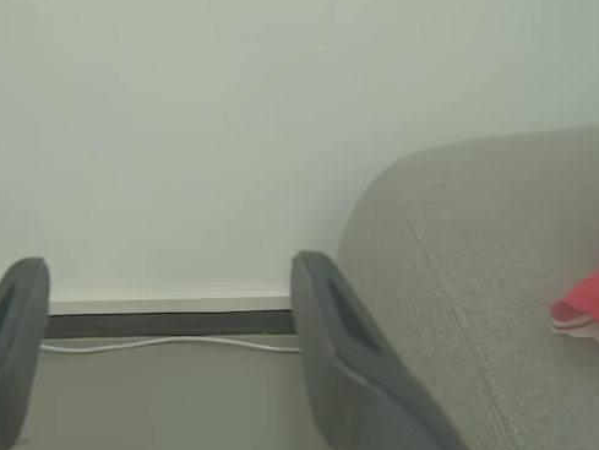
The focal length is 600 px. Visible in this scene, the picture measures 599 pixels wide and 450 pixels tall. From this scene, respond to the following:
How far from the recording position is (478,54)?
668 mm

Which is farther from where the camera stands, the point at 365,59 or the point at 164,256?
the point at 164,256

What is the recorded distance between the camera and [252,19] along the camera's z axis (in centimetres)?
62.1

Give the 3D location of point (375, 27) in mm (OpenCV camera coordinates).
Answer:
(72, -199, 641)

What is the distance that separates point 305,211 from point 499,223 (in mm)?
347

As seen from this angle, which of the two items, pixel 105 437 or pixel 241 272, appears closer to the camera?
pixel 105 437

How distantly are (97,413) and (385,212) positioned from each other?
17.28 inches

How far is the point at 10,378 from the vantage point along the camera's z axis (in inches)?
3.00

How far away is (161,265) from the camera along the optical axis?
30.61 inches

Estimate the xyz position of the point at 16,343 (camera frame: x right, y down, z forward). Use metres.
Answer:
(-0.040, 0.017, 0.080)

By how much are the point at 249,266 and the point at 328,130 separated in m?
0.21

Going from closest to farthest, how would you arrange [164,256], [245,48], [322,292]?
1. [322,292]
2. [245,48]
3. [164,256]

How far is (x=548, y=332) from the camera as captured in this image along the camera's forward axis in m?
0.34

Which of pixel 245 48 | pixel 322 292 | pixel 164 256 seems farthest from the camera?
pixel 164 256

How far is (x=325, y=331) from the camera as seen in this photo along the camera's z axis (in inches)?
3.63

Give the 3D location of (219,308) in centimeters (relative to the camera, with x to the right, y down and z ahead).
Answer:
(-10.9, 11.2, 81.1)

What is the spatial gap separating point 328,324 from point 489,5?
618 mm

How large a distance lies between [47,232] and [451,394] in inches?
22.08

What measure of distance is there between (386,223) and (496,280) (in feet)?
0.42

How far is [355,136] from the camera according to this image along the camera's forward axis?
70.6cm

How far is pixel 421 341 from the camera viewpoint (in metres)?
0.39

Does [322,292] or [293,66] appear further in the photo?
[293,66]

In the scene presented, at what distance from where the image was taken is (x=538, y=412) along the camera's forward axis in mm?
308
